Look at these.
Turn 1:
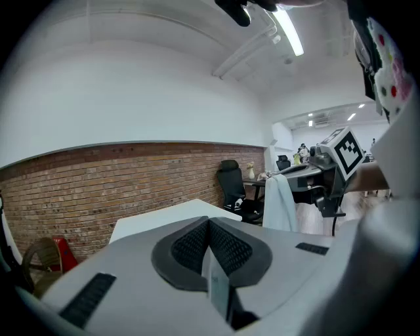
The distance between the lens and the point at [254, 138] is 2.16 metres.
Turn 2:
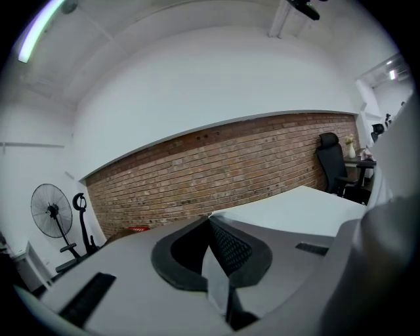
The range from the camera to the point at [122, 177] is 1.03 metres.
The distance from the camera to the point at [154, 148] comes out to 0.97 metres.
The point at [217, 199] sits 0.95 metres from the camera.
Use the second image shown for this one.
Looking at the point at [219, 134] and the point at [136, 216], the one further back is the point at [136, 216].
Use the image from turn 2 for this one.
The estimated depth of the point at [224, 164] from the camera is 0.93 metres.
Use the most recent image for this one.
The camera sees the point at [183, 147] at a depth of 0.95 metres.
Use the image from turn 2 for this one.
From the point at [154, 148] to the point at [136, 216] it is 0.93 metres.
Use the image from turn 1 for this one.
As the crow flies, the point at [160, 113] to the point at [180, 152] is 0.51 metres.
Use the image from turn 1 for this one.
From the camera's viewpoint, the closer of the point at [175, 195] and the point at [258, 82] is the point at [175, 195].
